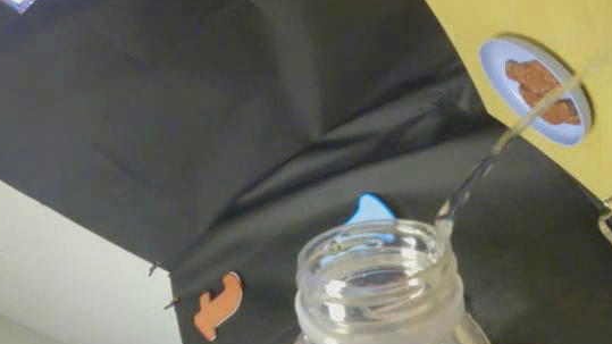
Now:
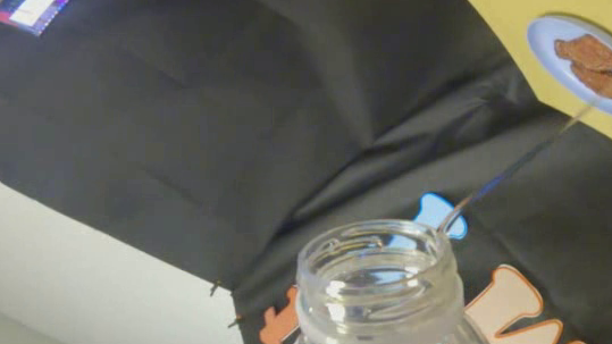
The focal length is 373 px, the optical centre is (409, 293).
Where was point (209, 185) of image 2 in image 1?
[158, 168]
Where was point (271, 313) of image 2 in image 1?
[207, 298]
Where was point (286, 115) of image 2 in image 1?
[240, 104]
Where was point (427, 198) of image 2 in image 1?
[365, 198]
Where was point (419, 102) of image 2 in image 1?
[373, 101]
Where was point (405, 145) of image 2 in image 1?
[352, 143]
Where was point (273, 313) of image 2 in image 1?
[208, 298]
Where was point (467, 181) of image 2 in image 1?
[408, 185]
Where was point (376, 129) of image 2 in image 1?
[325, 124]
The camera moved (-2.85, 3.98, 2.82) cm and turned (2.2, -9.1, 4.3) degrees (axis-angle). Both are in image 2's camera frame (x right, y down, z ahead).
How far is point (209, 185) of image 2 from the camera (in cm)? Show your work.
Same point in image 1: (158, 168)
Lens distortion: too large to triangulate
Depth ≈ 111.7 cm
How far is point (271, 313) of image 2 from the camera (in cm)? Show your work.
Same point in image 1: (207, 298)
Lens distortion: too large to triangulate
Depth ≈ 128.4 cm
